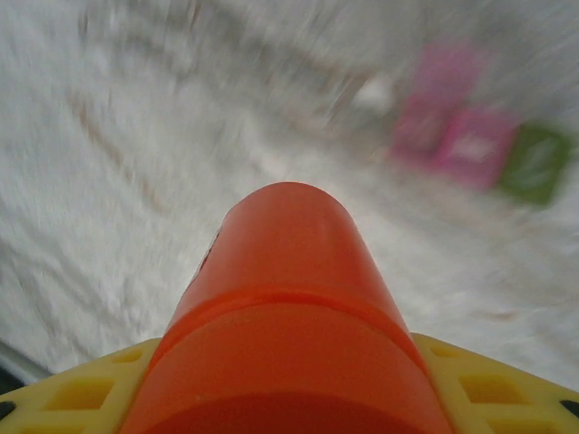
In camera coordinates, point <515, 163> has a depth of 19.9 cm.
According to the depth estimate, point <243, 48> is 25.4 cm from the camera.
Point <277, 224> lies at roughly 9.8 cm from the camera.
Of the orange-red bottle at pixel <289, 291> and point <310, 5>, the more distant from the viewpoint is point <310, 5>.
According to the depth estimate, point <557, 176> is 19.4 cm from the camera.
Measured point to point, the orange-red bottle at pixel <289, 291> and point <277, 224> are 3.6 cm apart.
